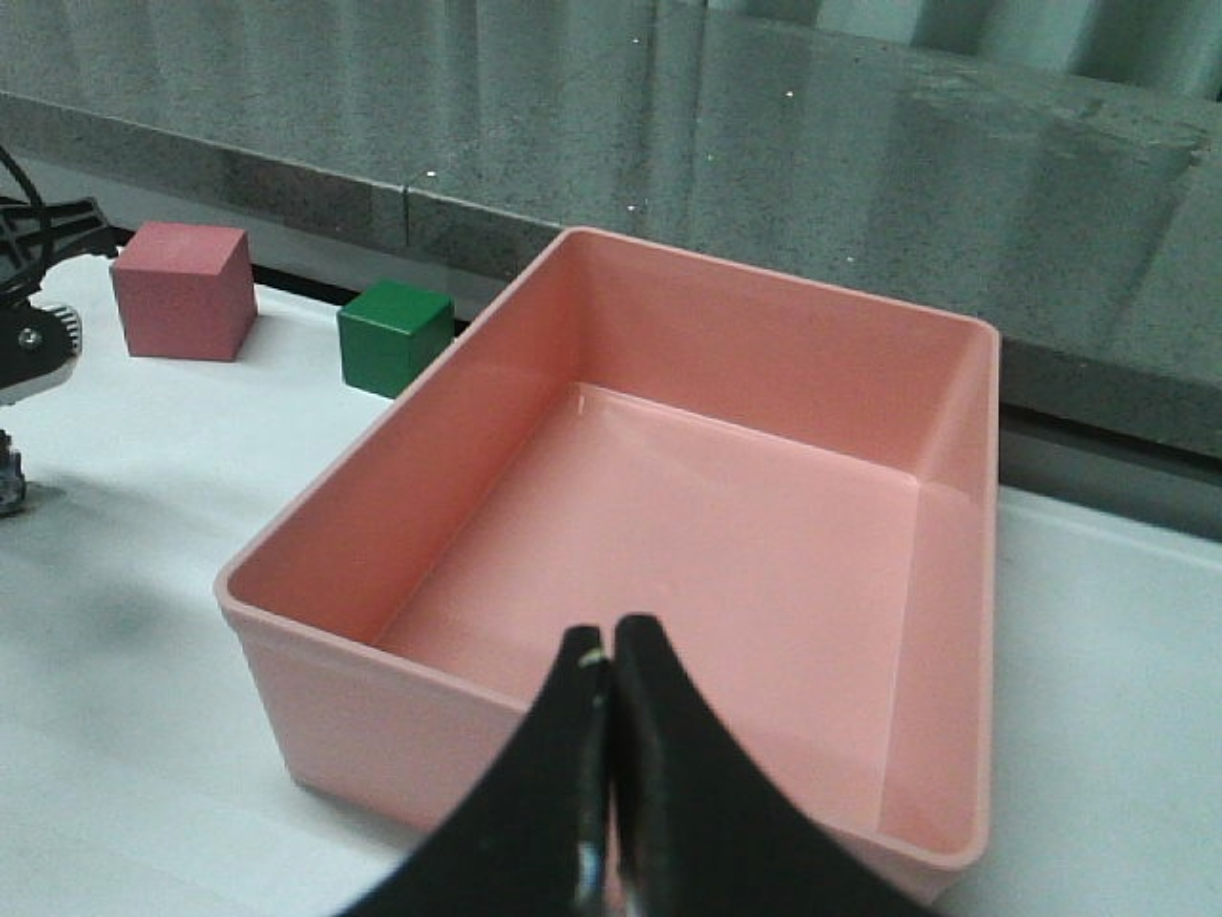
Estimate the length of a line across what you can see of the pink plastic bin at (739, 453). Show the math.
Real span ≈ 24.7 cm
Edge pixels: (298, 497), (991, 598)
Span in the image = √((991 − 298)² + (598 − 497)²) = 700 px
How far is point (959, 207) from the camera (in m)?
0.65
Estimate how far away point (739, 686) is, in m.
0.41
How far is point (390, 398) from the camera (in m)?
0.56
